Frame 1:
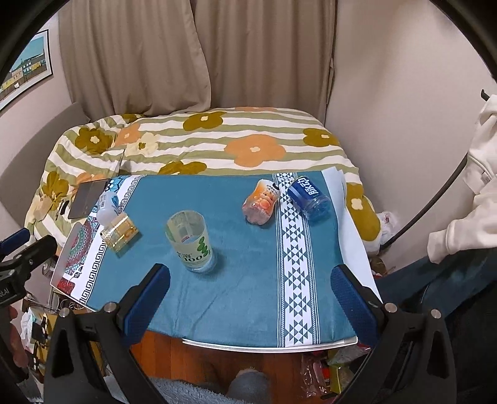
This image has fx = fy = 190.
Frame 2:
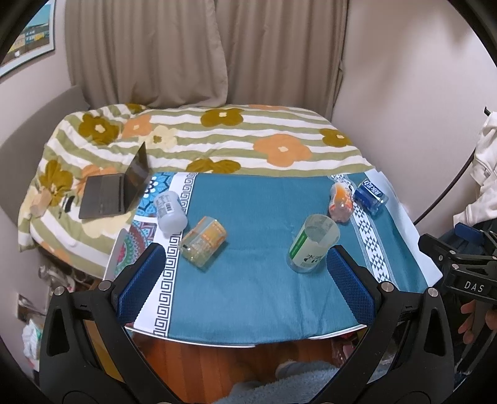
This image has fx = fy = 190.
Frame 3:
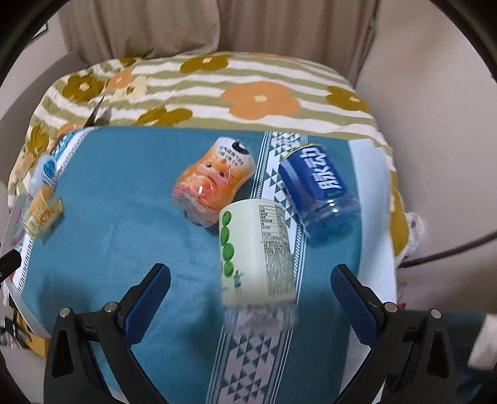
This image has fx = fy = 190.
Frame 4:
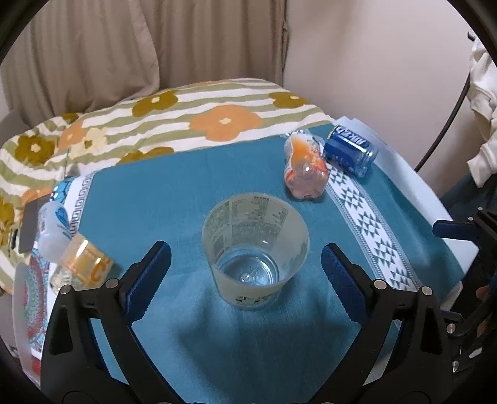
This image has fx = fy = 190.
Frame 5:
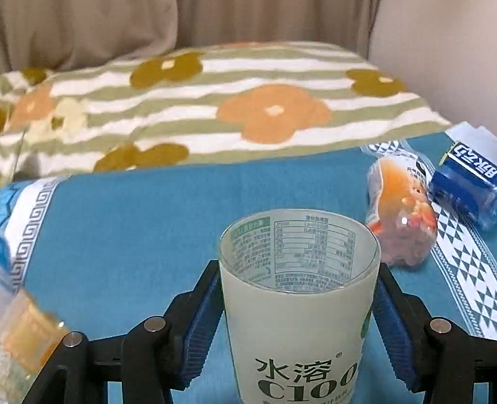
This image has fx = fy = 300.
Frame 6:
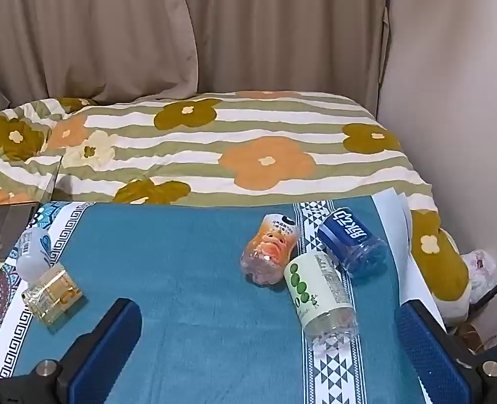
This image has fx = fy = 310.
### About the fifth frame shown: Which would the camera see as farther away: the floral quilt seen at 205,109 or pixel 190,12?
Looks like pixel 190,12.

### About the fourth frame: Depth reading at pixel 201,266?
Approximately 8 inches.

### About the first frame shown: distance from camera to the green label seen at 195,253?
I'd say 11 inches.

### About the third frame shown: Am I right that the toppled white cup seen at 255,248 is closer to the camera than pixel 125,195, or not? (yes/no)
Yes.

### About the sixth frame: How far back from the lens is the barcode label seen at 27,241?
Approximately 15 inches.

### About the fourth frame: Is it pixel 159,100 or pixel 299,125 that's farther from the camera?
Pixel 159,100 is further away.

